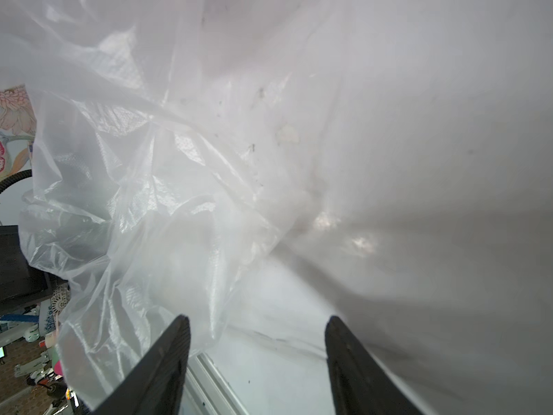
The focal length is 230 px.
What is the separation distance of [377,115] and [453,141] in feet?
0.07

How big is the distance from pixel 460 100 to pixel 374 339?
0.08 m

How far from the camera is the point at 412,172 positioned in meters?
0.07

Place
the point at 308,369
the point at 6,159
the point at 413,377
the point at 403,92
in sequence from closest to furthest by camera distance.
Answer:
1. the point at 403,92
2. the point at 413,377
3. the point at 308,369
4. the point at 6,159

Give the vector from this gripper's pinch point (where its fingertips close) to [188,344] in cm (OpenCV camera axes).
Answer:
(-2.5, 0.0, -1.1)

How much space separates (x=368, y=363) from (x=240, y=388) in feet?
0.44

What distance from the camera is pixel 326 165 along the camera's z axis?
0.291 ft

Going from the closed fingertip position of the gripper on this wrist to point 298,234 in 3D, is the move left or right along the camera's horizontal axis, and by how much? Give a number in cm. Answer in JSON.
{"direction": "right", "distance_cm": 1.8}

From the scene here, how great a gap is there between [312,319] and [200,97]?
11.2 centimetres

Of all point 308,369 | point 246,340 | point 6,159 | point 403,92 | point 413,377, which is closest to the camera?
point 403,92

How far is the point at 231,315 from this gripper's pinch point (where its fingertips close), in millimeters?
63

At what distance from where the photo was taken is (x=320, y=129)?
86 millimetres

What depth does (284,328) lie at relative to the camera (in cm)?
12.6

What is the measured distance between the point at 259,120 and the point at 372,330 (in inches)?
3.60

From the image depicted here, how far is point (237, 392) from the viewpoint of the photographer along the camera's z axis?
0.17m

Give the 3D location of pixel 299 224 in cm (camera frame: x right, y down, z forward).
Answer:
(0.9, 0.7, 10.4)

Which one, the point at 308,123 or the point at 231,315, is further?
the point at 231,315

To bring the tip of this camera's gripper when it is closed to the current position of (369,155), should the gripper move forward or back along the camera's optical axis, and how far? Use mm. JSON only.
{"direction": "back", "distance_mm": 17}

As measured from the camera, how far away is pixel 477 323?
0.248 feet

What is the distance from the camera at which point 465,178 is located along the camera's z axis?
2.67 inches

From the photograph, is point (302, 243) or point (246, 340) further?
point (246, 340)

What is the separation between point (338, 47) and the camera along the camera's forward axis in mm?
75

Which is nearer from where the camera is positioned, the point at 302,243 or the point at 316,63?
the point at 316,63

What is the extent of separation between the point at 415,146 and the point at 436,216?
0.02 m

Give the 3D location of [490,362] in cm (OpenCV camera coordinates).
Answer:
(6.2, 4.2, 7.6)

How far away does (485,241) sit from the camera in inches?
2.74

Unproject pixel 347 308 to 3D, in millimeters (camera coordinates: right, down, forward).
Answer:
(29, 39, 100)
